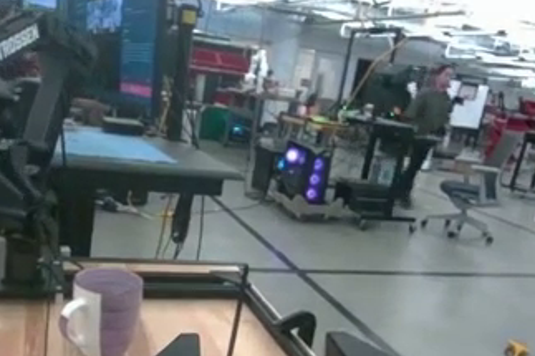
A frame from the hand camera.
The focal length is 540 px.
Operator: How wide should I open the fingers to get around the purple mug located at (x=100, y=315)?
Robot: 0.092 m
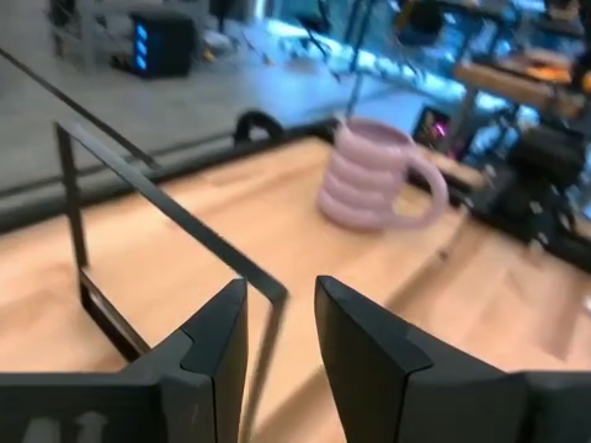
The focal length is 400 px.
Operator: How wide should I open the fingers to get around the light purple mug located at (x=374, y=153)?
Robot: 0.126 m
